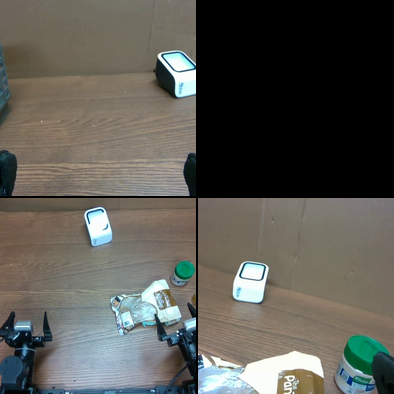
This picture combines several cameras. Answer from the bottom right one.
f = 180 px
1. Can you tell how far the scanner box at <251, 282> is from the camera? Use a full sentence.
The distance from the camera to the scanner box at <251, 282> is 50.2 centimetres.
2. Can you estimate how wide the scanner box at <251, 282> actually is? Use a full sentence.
For the scanner box at <251, 282>, the width is 9.0 centimetres.
